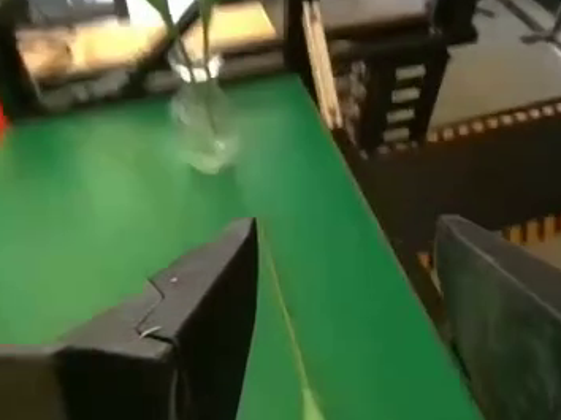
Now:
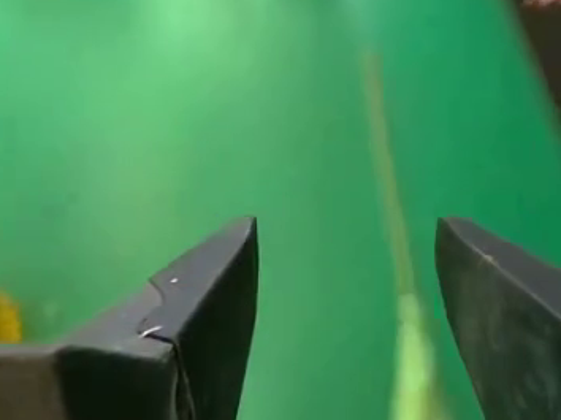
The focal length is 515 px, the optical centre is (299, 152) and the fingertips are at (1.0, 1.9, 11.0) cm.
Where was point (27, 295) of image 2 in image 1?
out of view
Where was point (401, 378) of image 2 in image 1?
out of view
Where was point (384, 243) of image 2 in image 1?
[286, 355]
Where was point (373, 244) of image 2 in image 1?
[279, 357]
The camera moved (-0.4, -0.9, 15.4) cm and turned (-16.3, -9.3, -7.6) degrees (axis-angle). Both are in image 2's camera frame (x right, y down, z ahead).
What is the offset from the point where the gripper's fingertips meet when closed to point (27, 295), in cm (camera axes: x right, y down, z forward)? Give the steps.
Same point in image 1: out of view, so can't triangulate
Estimated depth ≈ 30.0 cm
Right of the camera ≈ -16.0 cm
Down from the camera ≈ 8.5 cm
Offset = (right, down, depth) - fingertips = (-16.0, 8.5, 30.0) - (1.0, 1.9, 11.0) = (-17.0, 6.6, 19.0) cm
Would the fingertips close on that exact spot? no
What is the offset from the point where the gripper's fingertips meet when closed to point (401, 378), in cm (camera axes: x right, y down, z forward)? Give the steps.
Same point in image 1: out of view, so can't triangulate
Estimated depth ≈ 27.7 cm
Right of the camera = (x - centre x) · depth / focal length = (401 - 299) · 27.7 / 515 = 5.5 cm
Down from the camera = (y - centre y) · depth / focal length = (378 - 152) · 27.7 / 515 = 12.2 cm
Offset = (right, down, depth) - fingertips = (5.5, 12.2, 27.7) - (1.0, 1.9, 11.0) = (4.5, 10.3, 16.7) cm
Would the fingertips close on that exact spot? no
